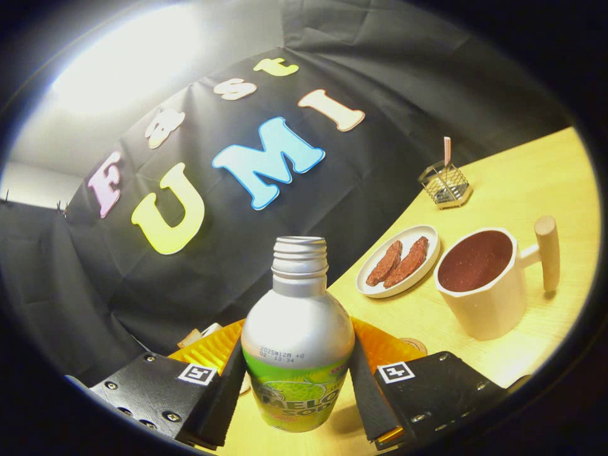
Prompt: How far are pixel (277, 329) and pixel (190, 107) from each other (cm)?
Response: 104.5 centimeters.

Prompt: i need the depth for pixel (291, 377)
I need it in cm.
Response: 7.7 centimeters.

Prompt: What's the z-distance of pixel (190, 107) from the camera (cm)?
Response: 69.0 centimeters.

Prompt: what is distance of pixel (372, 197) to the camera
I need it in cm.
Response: 66.6 centimeters.

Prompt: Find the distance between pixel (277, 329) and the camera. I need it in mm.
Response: 87 millimeters.

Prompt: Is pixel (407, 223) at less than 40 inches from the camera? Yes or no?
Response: Yes.

